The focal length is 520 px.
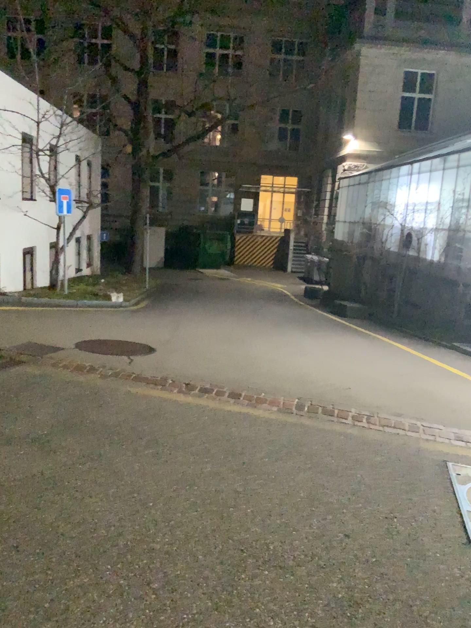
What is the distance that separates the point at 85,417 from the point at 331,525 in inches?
83.2

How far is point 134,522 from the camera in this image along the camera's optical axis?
2.83 metres

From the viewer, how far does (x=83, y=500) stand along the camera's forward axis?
298cm

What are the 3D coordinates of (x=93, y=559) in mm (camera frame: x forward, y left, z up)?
(2498, 676, -1207)

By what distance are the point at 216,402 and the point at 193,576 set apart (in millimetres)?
2366

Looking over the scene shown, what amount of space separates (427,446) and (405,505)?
110 centimetres

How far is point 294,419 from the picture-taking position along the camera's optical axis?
461 cm

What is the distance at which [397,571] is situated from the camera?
8.66 ft

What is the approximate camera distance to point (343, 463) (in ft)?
12.5

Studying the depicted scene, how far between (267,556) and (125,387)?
260 centimetres

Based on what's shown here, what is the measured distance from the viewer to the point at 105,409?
4.34 meters

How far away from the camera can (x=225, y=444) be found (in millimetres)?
3967

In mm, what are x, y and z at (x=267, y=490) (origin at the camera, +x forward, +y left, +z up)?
(3336, -210, -1173)

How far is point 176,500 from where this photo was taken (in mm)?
3100

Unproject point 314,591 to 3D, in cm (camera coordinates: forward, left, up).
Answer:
(244, -37, -133)

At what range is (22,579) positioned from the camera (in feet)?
7.63
